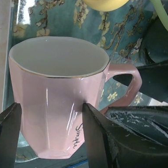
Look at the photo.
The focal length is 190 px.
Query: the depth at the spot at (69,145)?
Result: Looks like 0.170 m.
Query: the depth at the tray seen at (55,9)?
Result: Looks like 0.185 m.
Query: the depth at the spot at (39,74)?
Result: Looks like 0.127 m.
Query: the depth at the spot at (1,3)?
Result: Looks like 0.152 m.
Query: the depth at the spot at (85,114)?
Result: Looks like 0.134 m.
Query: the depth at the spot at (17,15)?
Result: Looks like 0.163 m.
